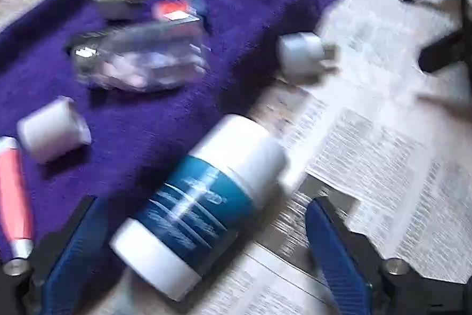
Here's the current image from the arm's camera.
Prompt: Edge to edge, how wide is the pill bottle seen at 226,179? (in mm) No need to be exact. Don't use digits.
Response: thirty-five millimetres

